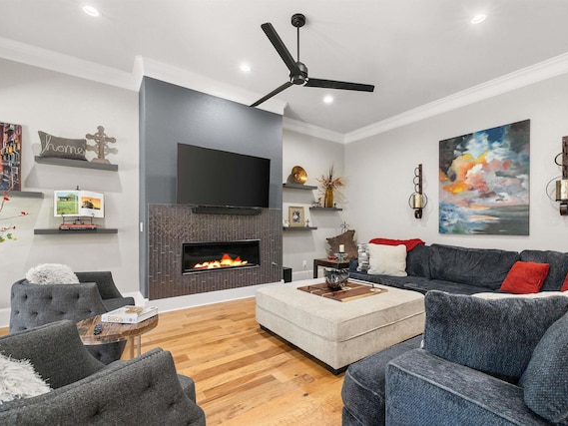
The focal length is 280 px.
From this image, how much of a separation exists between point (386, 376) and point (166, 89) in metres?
3.87

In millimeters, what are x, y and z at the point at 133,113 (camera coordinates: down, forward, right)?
(-1337, 3878, -2010)

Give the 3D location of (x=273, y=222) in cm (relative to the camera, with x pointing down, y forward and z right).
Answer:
(16, 455, -17)

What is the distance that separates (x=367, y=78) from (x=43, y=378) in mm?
4053

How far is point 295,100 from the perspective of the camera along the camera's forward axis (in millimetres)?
4390

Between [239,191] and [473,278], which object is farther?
[239,191]

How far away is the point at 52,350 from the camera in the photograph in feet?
3.57

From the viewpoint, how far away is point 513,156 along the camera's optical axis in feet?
11.4

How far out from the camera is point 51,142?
329cm

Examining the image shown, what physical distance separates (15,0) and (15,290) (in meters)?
2.49

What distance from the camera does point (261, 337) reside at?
281cm

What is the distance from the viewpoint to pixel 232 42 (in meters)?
3.04

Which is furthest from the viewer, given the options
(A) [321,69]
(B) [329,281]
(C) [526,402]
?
(A) [321,69]

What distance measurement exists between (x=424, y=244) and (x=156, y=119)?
4.07m

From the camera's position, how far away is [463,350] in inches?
40.9

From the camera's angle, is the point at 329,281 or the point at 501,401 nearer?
the point at 501,401

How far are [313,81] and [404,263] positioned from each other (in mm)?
2705

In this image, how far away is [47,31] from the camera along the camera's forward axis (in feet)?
9.76

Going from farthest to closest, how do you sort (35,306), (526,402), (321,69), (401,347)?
1. (321,69)
2. (35,306)
3. (401,347)
4. (526,402)

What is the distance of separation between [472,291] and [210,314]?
9.87ft

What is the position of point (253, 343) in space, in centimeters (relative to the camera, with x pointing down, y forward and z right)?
(122, 267, -28)

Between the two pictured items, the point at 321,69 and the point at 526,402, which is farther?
the point at 321,69

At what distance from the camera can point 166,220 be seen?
12.0 ft
